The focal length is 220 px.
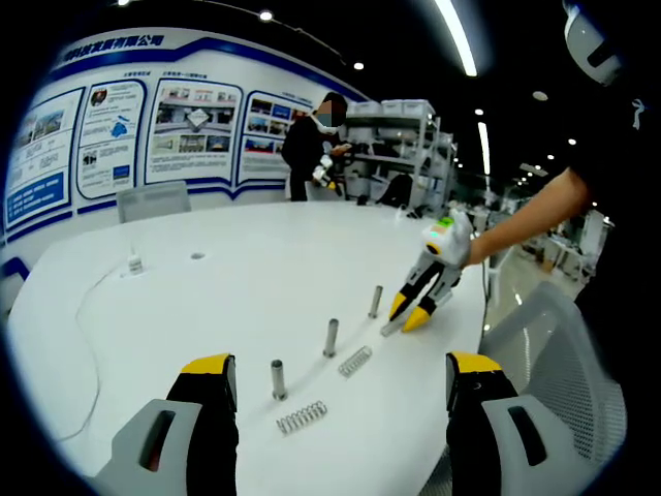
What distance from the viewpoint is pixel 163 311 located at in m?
0.270

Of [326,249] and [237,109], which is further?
[237,109]

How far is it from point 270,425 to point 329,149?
179.1 cm

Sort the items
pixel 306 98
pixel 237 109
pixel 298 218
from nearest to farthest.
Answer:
pixel 298 218
pixel 237 109
pixel 306 98

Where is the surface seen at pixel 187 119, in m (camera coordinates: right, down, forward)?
(-1.416, -1.272, 1.414)

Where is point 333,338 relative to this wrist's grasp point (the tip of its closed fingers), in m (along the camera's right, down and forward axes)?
(-0.008, 0.045, 0.139)

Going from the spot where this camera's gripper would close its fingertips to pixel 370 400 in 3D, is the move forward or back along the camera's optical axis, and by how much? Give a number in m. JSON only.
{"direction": "forward", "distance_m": 0.092}

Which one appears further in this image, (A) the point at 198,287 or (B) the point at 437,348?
(A) the point at 198,287

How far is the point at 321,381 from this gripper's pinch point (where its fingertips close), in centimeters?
14.7

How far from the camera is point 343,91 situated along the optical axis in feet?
8.926

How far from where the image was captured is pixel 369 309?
0.384 meters

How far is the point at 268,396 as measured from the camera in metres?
0.195

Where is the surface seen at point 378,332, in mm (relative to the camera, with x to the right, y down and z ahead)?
(65, 124, 327)

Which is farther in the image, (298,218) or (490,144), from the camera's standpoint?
(490,144)

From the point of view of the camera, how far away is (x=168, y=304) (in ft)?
0.947

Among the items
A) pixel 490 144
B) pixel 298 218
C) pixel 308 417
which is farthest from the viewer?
pixel 490 144

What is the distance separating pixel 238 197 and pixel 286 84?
1534 millimetres

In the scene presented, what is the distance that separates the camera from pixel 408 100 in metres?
2.002

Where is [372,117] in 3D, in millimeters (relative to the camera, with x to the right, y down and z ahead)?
(438, -1697, 2321)

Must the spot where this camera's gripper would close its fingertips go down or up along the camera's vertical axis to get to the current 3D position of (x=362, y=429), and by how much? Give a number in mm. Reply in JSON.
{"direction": "down", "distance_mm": 121}

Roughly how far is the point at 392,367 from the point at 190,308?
328 millimetres

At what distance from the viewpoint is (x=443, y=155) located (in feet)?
10.449

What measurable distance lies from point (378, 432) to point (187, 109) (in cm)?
243.9

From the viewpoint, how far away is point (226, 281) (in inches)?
15.69

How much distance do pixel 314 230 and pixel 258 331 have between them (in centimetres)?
56.1

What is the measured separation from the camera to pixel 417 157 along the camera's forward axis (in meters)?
2.010

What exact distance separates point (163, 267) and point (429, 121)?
8.993 feet
